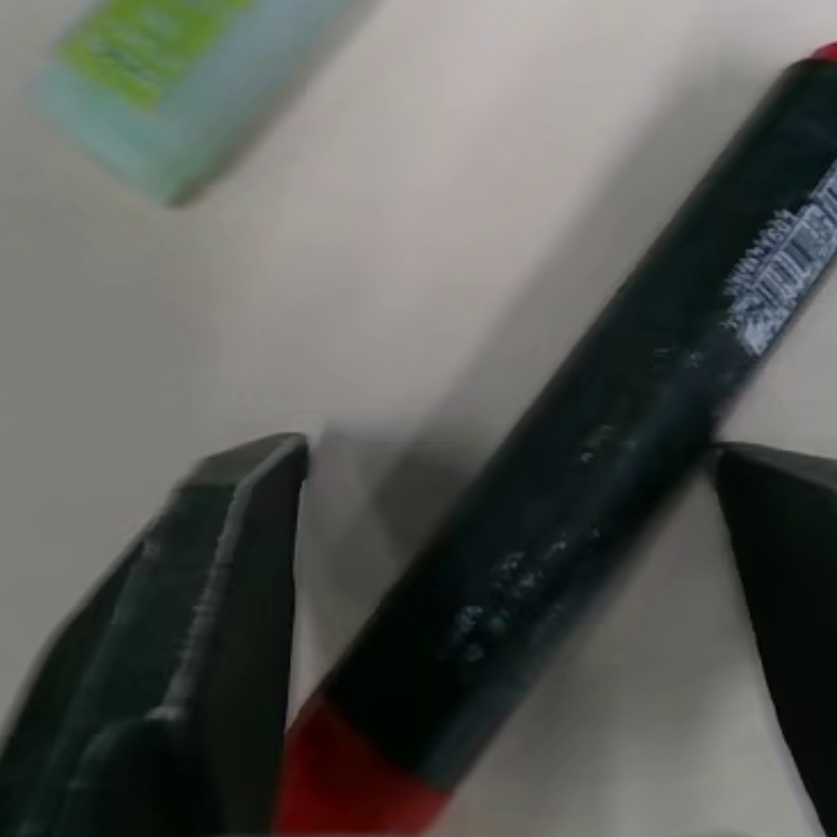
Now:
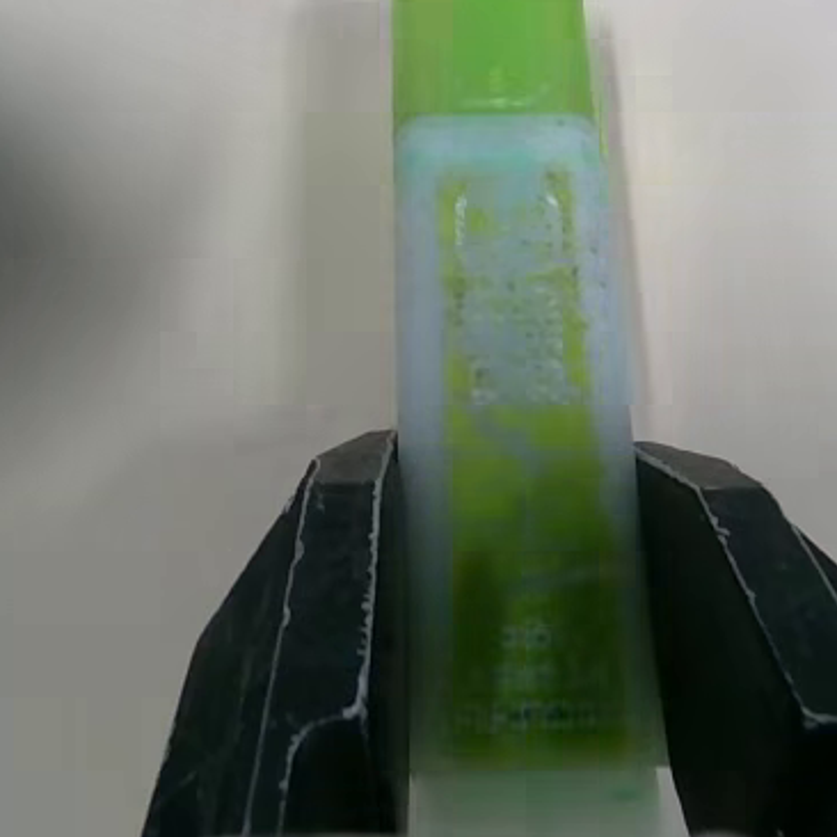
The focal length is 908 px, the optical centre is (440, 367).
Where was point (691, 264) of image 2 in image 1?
out of view
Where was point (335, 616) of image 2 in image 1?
on the gripper
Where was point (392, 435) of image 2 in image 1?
on the gripper
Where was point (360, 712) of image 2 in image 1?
on the gripper
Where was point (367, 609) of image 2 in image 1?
on the gripper
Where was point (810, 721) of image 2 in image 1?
on the gripper
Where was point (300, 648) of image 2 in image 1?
on the gripper
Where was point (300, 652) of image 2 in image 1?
on the gripper
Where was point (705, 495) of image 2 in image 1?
on the gripper
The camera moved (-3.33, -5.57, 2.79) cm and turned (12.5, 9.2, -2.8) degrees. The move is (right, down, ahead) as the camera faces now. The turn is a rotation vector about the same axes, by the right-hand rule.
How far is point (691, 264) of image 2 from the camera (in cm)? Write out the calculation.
Same point in image 1: out of view, so can't triangulate
Depth by eye ≈ 14.0 cm
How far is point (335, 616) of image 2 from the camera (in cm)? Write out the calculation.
Same point in image 1: it moves with the camera, so can't triangulate
Depth by eye ≈ 6.4 cm
